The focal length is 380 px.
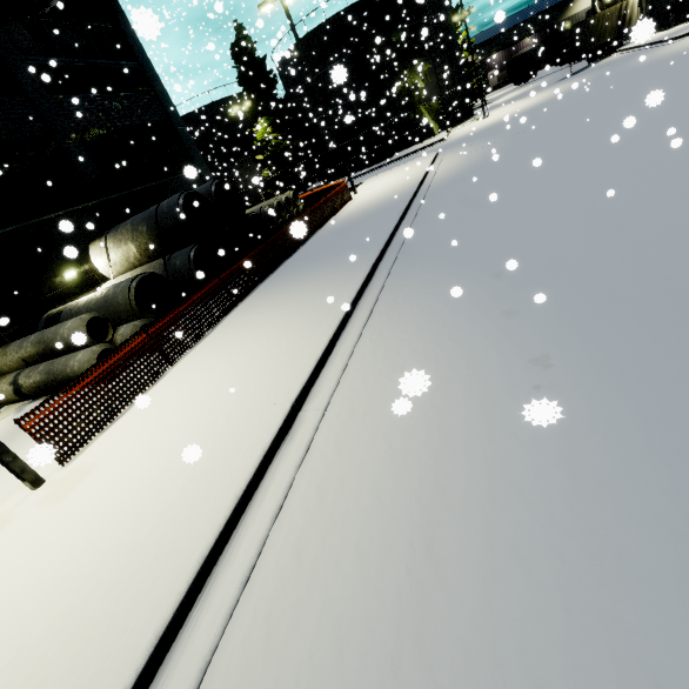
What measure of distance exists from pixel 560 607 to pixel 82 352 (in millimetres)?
11971

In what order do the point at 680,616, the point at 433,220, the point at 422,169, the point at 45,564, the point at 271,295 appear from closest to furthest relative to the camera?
the point at 680,616, the point at 45,564, the point at 271,295, the point at 433,220, the point at 422,169

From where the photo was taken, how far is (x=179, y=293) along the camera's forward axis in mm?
13894

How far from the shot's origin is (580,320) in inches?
182

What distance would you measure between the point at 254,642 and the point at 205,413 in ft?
12.1

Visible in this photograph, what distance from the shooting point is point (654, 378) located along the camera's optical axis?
3.48 m

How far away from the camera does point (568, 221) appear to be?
290 inches

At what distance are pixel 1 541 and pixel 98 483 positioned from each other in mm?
1385

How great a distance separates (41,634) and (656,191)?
1077 centimetres

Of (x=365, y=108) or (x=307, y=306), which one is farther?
(x=365, y=108)

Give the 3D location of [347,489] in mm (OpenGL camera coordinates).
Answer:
(33, -1494, -3843)

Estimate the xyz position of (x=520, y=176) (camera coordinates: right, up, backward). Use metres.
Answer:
(5.49, 5.22, -11.74)

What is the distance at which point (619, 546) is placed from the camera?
248 cm

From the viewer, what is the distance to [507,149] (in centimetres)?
1653

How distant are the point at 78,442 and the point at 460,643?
7054 mm

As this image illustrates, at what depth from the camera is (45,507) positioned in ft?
18.3

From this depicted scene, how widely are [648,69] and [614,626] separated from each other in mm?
27584

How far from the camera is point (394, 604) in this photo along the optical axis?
273 centimetres

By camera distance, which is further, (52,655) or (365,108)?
(365,108)

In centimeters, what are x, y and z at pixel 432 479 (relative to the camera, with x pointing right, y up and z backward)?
(83, -128, -354)

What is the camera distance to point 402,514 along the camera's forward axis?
3.34m

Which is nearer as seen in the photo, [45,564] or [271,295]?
[45,564]

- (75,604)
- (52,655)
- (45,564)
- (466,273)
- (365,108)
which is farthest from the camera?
(365,108)
